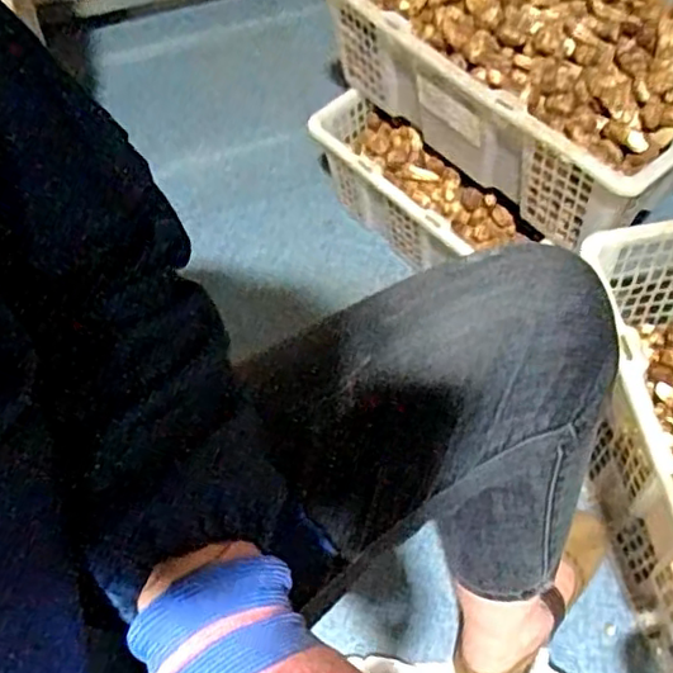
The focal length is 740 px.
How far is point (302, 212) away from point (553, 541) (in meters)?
0.686

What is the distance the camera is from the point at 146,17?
1432mm

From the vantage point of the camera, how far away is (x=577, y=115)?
79.5 cm

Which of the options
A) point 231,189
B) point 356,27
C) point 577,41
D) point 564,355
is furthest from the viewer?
point 231,189

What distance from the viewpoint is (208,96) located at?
1323 millimetres

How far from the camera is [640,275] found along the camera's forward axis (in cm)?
68.1

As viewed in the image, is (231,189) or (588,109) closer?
(588,109)

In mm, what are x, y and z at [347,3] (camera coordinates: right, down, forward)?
(16, -390, 883)

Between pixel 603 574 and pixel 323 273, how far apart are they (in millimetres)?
544

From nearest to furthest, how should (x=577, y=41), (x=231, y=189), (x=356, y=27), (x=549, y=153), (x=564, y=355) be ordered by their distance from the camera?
(x=564, y=355) → (x=549, y=153) → (x=577, y=41) → (x=356, y=27) → (x=231, y=189)

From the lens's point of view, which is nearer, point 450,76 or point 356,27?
point 450,76

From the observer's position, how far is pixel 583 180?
2.424 feet

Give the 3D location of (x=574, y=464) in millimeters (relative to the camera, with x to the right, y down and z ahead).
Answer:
(172, 92, 523)

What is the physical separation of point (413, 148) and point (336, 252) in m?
0.184

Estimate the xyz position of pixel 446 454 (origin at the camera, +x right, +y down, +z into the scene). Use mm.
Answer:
(68, 72, 449)

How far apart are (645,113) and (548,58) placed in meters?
0.126

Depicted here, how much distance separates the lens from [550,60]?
33.04 inches

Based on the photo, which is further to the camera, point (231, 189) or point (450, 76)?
point (231, 189)

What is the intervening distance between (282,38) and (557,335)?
1.087 metres

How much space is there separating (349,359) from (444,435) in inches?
2.90

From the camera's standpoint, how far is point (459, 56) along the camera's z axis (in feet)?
2.753

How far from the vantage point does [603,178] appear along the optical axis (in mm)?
703

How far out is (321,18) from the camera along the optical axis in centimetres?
135.2
